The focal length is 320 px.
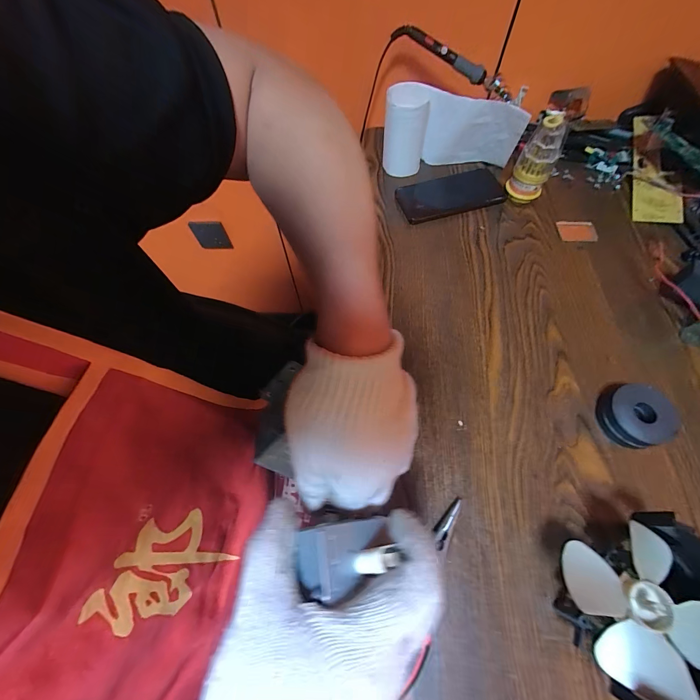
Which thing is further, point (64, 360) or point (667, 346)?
point (667, 346)

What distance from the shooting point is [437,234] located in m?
0.462

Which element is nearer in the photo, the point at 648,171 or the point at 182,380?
the point at 182,380

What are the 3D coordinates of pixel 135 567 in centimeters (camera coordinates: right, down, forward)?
(-13.2, 13.4, 19.4)

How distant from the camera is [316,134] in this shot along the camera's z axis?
0.214m

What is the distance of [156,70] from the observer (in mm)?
185

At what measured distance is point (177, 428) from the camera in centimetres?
21.4

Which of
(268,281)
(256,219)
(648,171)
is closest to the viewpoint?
(648,171)

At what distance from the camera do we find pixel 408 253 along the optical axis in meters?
0.452

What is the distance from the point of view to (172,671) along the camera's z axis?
8.44 inches

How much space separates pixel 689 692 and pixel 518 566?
0.110 m

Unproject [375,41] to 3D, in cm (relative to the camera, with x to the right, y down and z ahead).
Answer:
(3.2, -37.6, 38.5)

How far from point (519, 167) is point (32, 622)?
2.003 ft

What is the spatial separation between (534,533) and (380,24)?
57.5 cm

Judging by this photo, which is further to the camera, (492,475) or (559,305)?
(559,305)

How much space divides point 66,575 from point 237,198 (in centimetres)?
76.1

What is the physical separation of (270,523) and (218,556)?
91 millimetres

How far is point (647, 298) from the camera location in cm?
39.8

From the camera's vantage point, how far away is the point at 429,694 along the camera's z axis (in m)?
0.255

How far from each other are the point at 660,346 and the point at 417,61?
1.634ft

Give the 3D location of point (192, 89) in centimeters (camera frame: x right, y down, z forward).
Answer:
(-10.2, -16.8, 20.4)

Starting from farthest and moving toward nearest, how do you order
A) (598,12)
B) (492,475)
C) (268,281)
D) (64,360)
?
(268,281) > (598,12) > (492,475) > (64,360)

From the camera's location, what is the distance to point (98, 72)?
0.166 m
